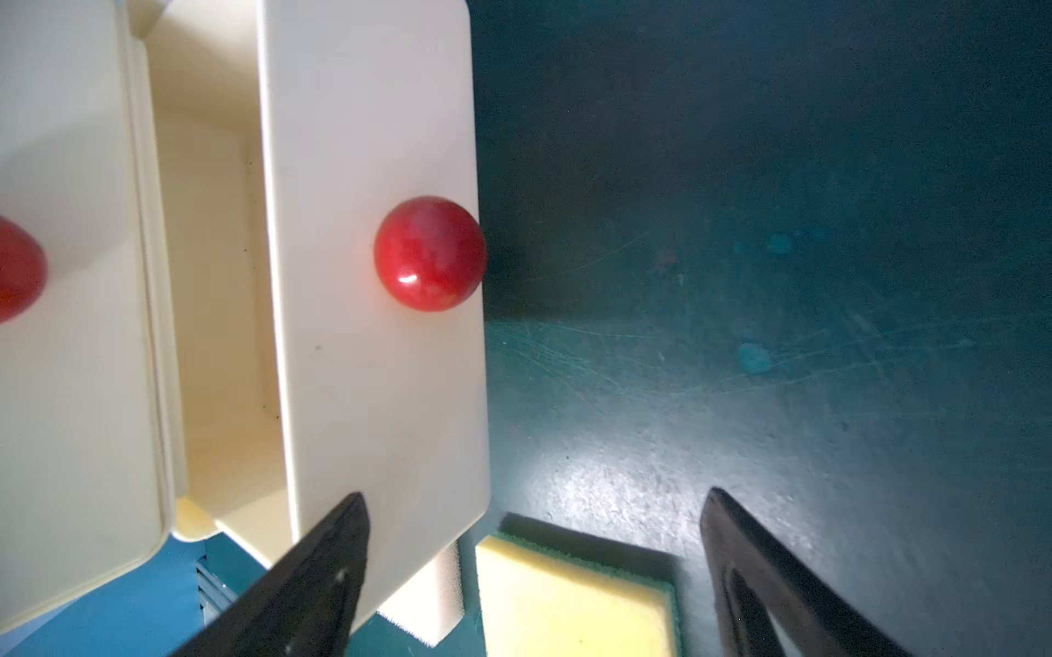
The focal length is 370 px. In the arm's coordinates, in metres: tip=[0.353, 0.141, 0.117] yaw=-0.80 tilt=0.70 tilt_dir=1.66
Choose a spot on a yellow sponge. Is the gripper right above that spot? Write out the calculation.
Yellow sponge: at (560, 605)
Going straight down, the gripper lands at: (647, 412)
Error right in the image ~ -0.039 m
Error up in the image ~ -0.099 m
Image right, in the arm's axes = (cos(yaw), sin(yaw)) = (cos(-0.80), sin(-0.80)) = (0.697, -0.717)
Image up, in the arm's axes = (-sin(yaw), cos(yaw)) = (0.717, 0.697)
Move = error right * image right + error up * image up = -0.039 * (0.697, -0.717) + (-0.099) * (0.717, 0.697) = (-0.098, -0.041) m
New position = tip + move = (0.353, 0.141) + (-0.098, -0.041) = (0.255, 0.100) m
Distance to move = sqrt((-0.098)**2 + (-0.041)**2) = 0.106 m
Lined up (within 0.02 m)? 0.106 >= 0.02, so no
